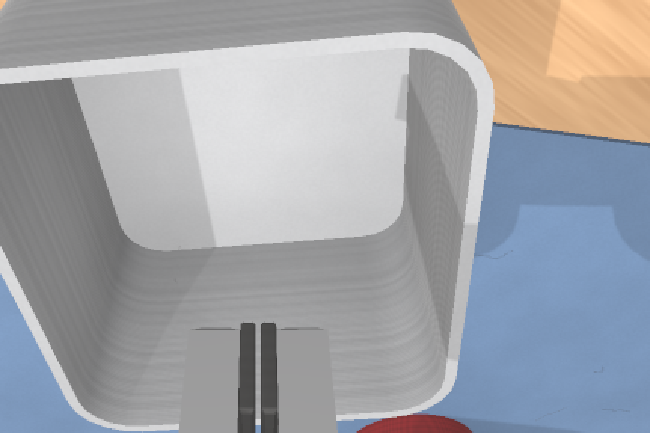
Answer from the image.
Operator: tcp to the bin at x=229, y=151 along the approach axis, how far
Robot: 0.085 meters.
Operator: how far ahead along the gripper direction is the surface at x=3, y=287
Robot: Approx. 0.087 meters.
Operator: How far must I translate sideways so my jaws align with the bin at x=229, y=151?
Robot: 0.008 meters to the left, more or less.
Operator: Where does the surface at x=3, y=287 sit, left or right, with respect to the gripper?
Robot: That's left.
